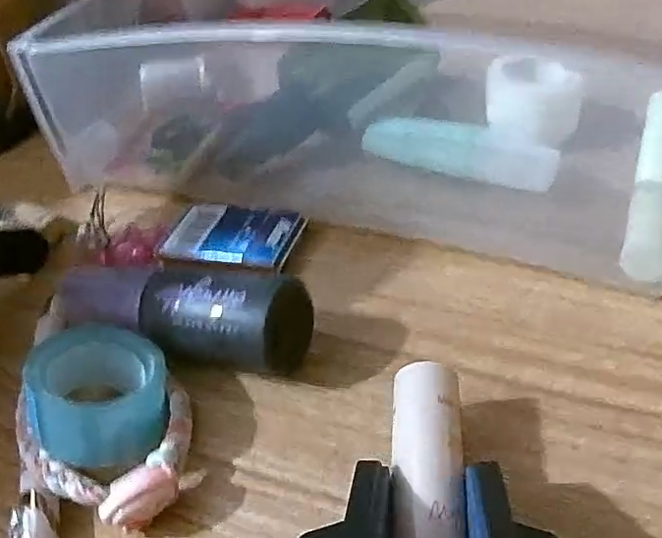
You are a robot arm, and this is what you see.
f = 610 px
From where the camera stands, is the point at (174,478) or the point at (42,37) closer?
the point at (174,478)

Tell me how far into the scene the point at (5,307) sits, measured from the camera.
around 21.7 cm

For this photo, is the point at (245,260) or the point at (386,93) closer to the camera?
the point at (386,93)

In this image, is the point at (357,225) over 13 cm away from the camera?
yes

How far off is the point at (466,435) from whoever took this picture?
around 14.3 cm

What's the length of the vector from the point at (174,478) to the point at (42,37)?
around 19.4 cm

